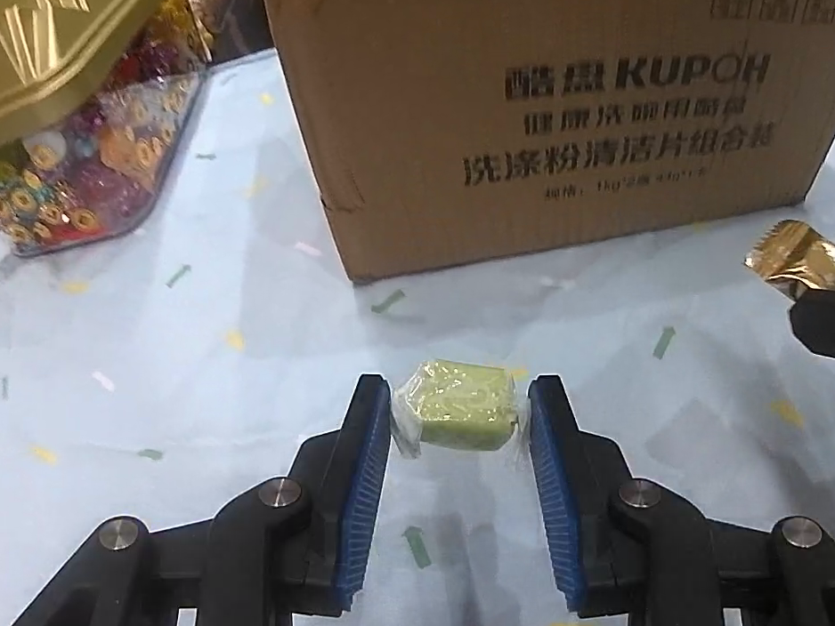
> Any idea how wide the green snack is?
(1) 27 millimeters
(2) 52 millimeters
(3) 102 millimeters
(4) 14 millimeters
1
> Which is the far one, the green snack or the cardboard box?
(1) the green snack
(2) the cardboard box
2
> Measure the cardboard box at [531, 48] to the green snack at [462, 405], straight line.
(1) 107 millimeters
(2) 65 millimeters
1
